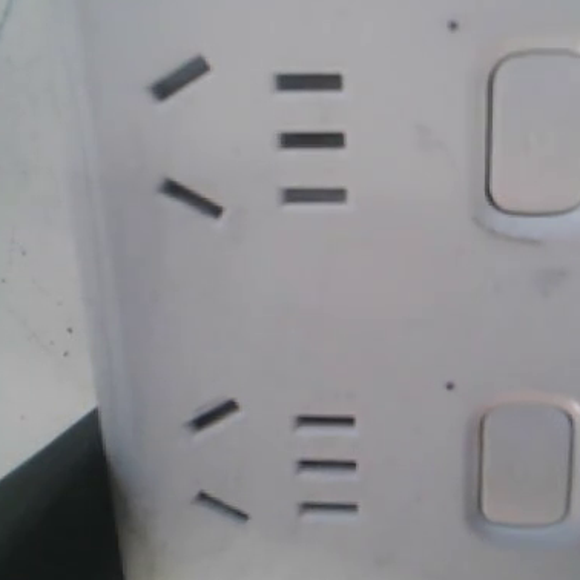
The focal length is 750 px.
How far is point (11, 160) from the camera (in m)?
0.117
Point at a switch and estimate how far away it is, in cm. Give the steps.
Position in the image: (542, 91)
Endpoints: (543, 51), (543, 214)
Span in the image = 214 - 51 = 163 px
Physical span ≈ 1.4 cm
Depth = focal length * physical span / span in the image = 750 * 1.4 / 163 = 6.4 cm
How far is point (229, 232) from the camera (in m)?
0.070
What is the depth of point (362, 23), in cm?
6.3
